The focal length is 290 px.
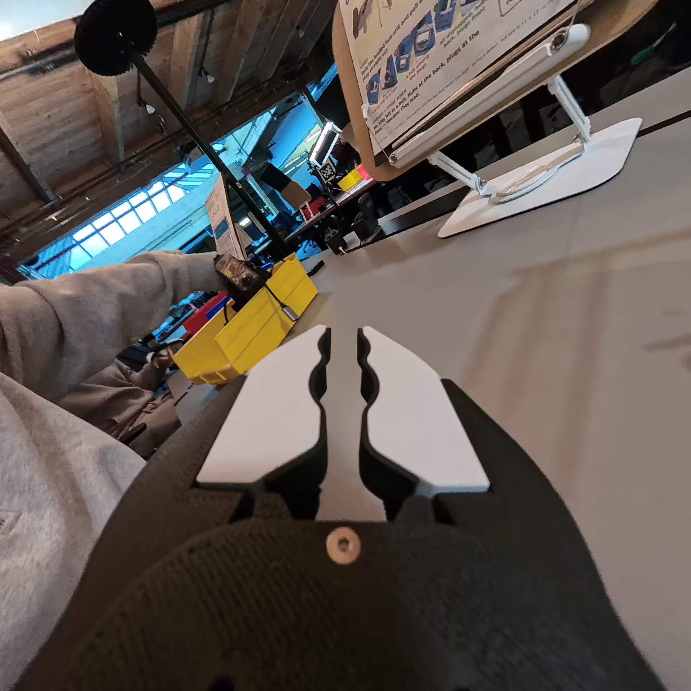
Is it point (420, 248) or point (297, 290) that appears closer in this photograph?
point (420, 248)

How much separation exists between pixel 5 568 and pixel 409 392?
0.28m

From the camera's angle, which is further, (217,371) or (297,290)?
(297,290)

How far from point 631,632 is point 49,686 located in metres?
0.16

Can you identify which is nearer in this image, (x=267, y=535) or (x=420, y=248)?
(x=267, y=535)

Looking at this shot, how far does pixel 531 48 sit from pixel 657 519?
1.224ft

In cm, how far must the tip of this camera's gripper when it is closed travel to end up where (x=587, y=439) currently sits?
13.9

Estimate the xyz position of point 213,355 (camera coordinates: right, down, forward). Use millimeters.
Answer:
(-295, 22, 648)

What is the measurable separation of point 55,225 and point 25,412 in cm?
676.9

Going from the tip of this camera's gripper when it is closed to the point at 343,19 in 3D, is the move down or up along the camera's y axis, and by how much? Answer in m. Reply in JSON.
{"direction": "up", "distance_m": 0.433}

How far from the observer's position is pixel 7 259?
4.54 meters

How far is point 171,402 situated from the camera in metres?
1.12

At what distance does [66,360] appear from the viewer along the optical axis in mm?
391

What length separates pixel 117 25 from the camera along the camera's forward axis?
1269mm

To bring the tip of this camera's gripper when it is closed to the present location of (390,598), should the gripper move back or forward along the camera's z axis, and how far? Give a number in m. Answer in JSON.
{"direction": "back", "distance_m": 0.101}

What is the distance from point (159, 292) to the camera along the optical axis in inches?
19.50

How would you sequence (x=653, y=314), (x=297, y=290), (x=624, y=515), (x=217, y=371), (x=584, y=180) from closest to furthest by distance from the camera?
(x=624, y=515)
(x=653, y=314)
(x=584, y=180)
(x=217, y=371)
(x=297, y=290)

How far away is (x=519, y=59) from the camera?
0.27 meters

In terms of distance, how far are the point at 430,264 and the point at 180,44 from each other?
5808 millimetres

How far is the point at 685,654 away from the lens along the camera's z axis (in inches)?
3.68

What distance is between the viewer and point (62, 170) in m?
4.53

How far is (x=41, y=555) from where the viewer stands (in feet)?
0.64

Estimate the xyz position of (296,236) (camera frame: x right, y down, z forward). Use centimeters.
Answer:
(-54.9, -122.0, 323.7)

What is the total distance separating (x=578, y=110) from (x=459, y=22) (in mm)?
169

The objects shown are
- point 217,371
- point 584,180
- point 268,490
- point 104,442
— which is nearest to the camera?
point 268,490

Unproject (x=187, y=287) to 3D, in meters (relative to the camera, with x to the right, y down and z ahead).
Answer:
(-0.293, -0.109, 0.539)

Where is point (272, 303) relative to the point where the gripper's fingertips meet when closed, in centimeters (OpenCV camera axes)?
(-14.4, -7.5, 42.8)
